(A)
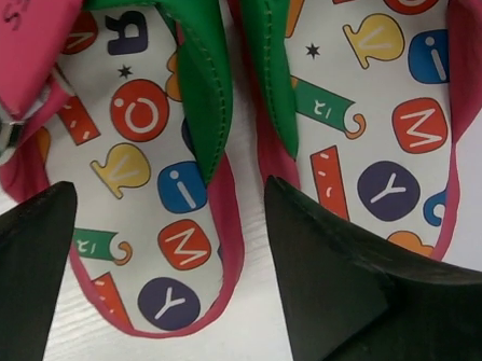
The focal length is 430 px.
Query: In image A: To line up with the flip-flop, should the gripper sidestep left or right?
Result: left
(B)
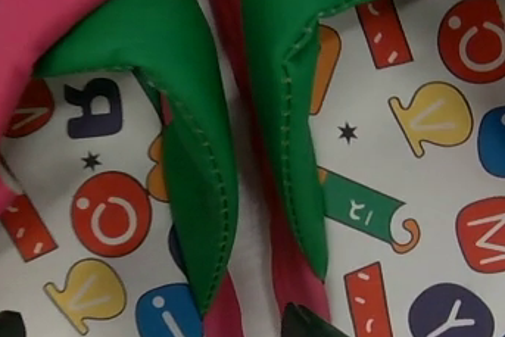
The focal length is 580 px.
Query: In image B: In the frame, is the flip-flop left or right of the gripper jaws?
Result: left
